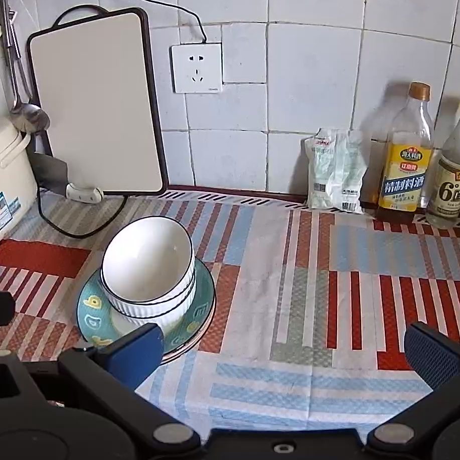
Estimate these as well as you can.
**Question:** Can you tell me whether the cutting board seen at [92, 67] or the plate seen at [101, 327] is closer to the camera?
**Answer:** The plate

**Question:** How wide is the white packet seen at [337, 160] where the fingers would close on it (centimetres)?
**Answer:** 10.3cm

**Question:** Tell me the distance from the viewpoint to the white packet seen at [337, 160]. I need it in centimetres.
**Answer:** 65.4cm

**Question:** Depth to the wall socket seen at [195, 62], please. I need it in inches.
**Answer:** 22.6in

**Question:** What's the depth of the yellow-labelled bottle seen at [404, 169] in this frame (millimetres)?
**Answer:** 599mm

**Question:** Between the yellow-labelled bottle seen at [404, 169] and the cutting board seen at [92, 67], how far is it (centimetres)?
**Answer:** 58.4cm

